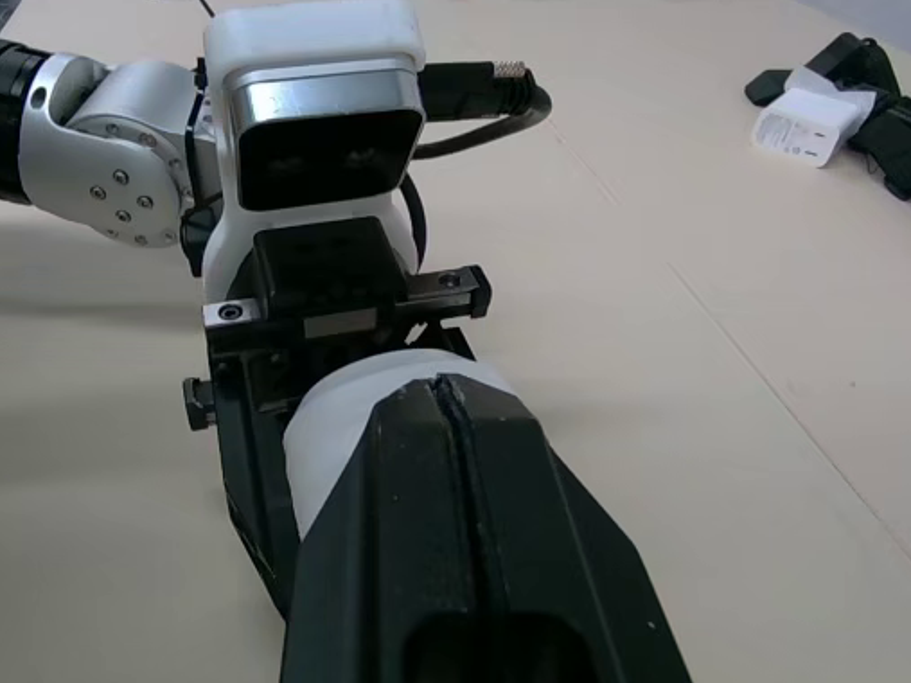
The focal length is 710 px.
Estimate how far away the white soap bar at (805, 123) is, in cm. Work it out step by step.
Physical size ~ 4.1 cm
Edges: (794, 157), (816, 94)
Size in the image = sqrt((816 - 794)**2 + (157 - 94)**2) = 67 px
Distance from the camera = focal length * physical size / size in the image = 710 * 4.1 / 67 = 43.4 cm
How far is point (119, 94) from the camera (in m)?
0.246
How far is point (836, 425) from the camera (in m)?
0.271
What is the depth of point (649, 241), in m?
0.361
